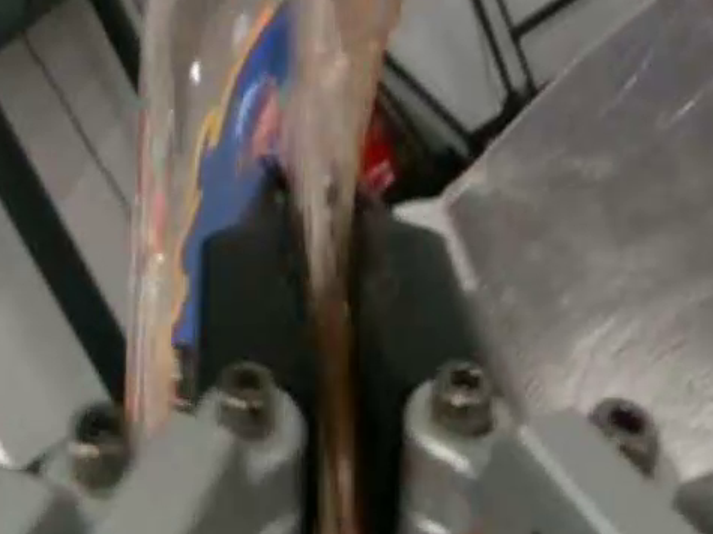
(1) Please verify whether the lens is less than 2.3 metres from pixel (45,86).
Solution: Yes.
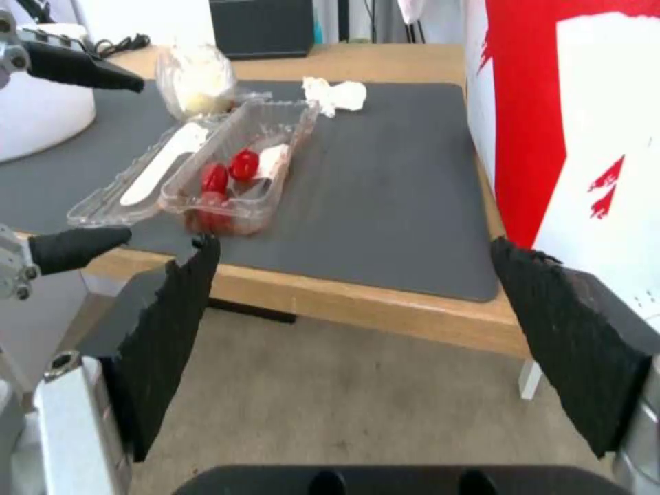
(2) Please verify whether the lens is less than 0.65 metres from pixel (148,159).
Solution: Yes.
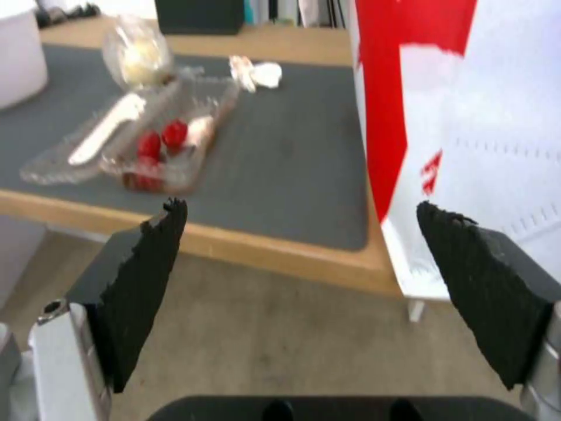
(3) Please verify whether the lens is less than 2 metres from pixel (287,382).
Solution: Yes.
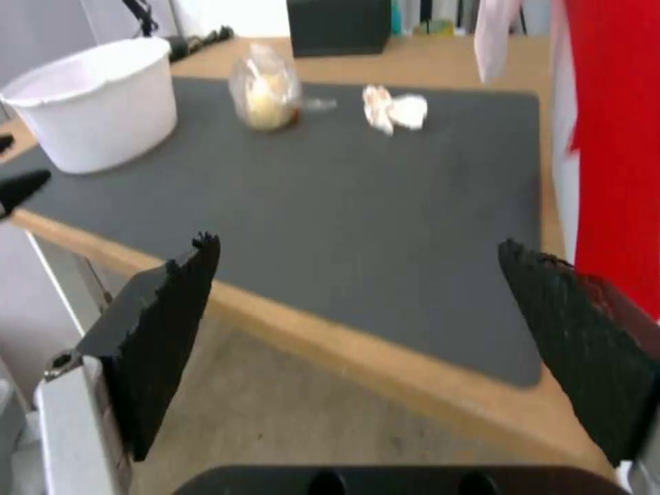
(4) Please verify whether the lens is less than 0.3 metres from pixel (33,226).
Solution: No.
